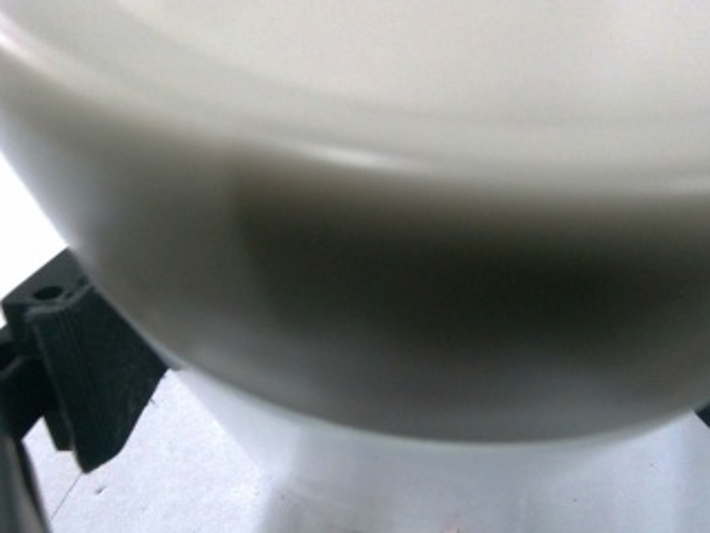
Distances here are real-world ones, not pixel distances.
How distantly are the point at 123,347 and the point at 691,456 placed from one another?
7.03 inches

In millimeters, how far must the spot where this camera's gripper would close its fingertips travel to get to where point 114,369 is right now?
59

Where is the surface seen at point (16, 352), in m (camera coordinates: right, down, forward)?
(-0.050, 0.013, 0.072)

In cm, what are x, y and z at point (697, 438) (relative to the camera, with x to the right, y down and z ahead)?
(11.9, 6.0, 16.2)

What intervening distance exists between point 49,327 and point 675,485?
0.182m

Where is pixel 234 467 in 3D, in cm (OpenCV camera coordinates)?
(-3.8, 6.4, 15.3)

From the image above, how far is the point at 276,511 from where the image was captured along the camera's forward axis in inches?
5.77

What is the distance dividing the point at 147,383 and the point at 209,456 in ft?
0.266

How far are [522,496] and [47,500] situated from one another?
0.144 metres

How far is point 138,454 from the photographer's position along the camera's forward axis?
15.5 cm

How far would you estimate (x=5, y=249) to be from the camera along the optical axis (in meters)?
0.195

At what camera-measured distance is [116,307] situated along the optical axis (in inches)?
3.03

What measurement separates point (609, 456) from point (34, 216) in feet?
0.785

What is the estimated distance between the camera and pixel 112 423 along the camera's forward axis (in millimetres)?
77

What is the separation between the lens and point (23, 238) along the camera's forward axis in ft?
0.649

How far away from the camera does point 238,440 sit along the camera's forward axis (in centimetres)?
15.4

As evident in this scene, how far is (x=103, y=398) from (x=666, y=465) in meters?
0.171

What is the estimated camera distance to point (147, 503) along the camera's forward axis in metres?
0.148

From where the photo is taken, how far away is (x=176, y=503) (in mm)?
148
